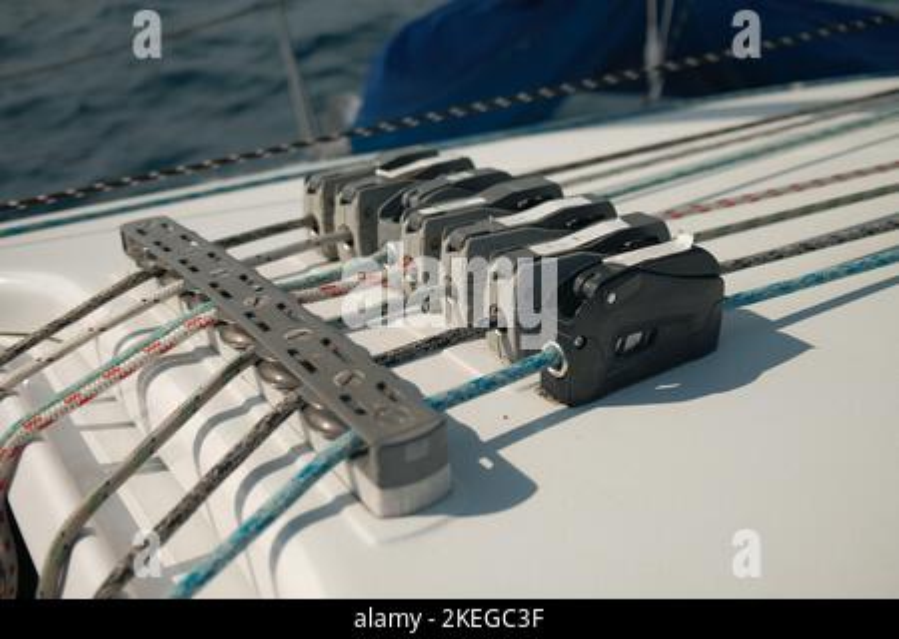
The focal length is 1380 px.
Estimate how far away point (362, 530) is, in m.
0.891
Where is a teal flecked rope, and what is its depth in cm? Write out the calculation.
Pixel: (334, 460)
Endpoints: (170, 596), (554, 344)
Apparent span = √((554 − 170)² + (596 − 344)²) = 459 px
True span ≈ 28.9 cm
Distance from the camera = focal length × true span ÷ apparent span = 1380 × 28.9 ÷ 459 = 86.9 cm
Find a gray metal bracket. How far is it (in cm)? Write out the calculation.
Pixel: (318, 366)
Endpoints: (150, 218), (446, 490)
Apparent span = √((446 − 150)² + (490 − 218)²) = 402 px
True span ≈ 27.1 cm
Distance from the camera = focal length × true span ÷ apparent span = 1380 × 27.1 ÷ 402 = 93.0 cm
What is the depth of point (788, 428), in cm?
99.4
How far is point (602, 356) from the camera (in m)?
1.005
